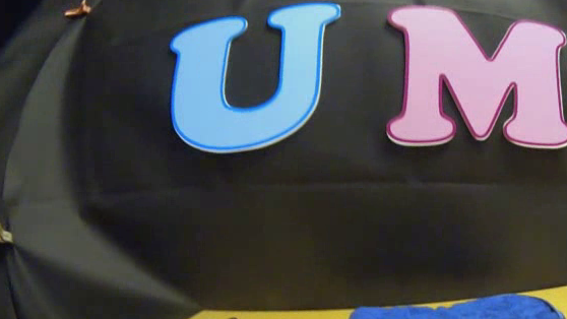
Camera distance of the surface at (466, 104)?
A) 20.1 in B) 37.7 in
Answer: A)
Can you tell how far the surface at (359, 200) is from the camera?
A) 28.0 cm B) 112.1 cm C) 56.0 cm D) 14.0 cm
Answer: C)
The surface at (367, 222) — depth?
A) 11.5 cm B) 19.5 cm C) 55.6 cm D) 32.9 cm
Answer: C)
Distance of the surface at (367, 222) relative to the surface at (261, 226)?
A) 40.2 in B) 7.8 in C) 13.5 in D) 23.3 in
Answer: B)
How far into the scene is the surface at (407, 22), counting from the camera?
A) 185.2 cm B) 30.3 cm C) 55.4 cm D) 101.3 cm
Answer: C)
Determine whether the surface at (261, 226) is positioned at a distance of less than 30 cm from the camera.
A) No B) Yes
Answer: A)
